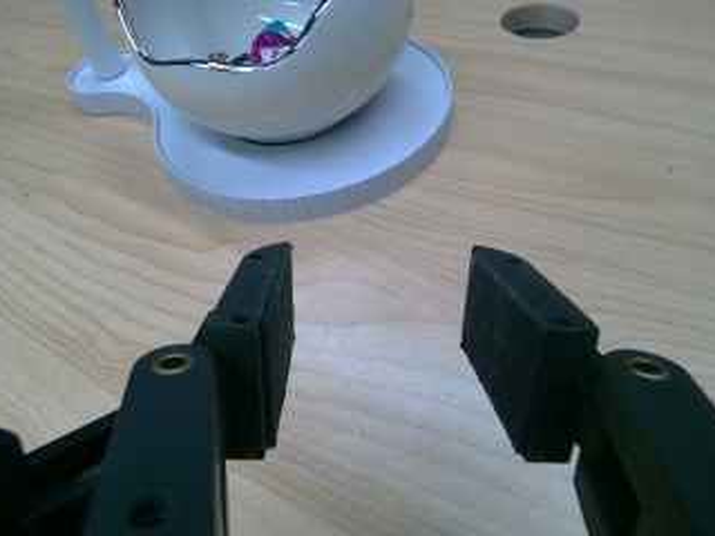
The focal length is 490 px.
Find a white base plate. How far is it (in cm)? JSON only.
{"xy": [307, 179], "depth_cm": 22.9}
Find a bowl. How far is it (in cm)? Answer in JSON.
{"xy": [267, 68], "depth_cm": 18.9}
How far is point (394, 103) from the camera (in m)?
0.258
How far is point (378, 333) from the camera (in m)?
0.190
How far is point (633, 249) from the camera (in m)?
0.199
